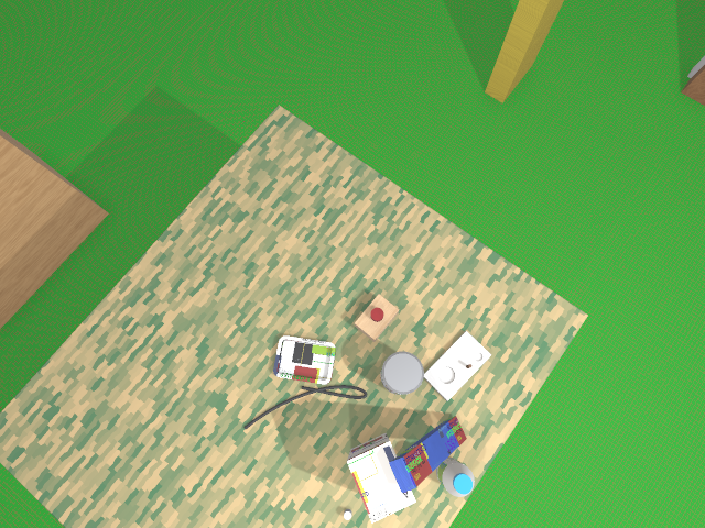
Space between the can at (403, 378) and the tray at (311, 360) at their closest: 0.094 metres
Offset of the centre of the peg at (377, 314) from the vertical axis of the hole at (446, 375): 0.174 metres
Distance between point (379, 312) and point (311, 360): 0.169 metres
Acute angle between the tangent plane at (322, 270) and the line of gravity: 90°
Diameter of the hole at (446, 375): 0.033 metres
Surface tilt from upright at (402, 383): 90°
